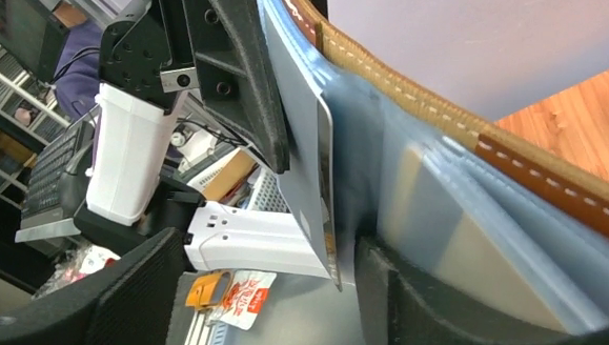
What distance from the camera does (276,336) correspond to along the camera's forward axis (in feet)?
2.253

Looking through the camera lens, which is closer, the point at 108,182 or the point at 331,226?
the point at 331,226

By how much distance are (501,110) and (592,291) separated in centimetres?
66.1

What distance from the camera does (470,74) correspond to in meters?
0.648

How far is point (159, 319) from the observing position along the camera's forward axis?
113 millimetres

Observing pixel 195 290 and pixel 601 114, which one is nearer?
pixel 601 114

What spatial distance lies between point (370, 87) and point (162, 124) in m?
0.279

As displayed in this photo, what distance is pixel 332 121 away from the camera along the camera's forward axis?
100 millimetres

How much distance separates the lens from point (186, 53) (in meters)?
0.203

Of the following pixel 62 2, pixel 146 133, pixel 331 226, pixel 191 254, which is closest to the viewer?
pixel 331 226

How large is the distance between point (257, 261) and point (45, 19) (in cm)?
36.0

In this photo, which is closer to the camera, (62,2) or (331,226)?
(331,226)

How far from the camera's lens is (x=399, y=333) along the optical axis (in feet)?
0.282

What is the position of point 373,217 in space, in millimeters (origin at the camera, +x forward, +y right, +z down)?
(118, 18, 12)

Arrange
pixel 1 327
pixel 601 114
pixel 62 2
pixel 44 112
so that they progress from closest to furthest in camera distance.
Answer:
pixel 1 327 < pixel 601 114 < pixel 62 2 < pixel 44 112

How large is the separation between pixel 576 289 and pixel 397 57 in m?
0.607

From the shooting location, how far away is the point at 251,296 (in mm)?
778

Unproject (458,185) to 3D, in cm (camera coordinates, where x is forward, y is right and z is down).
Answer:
(8.4, 2.8, 0.2)

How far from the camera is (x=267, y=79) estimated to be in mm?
137

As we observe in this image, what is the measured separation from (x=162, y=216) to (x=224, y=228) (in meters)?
0.067

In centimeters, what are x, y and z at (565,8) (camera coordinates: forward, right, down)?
(56.7, 31.9, -20.0)

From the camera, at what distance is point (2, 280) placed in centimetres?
354.1
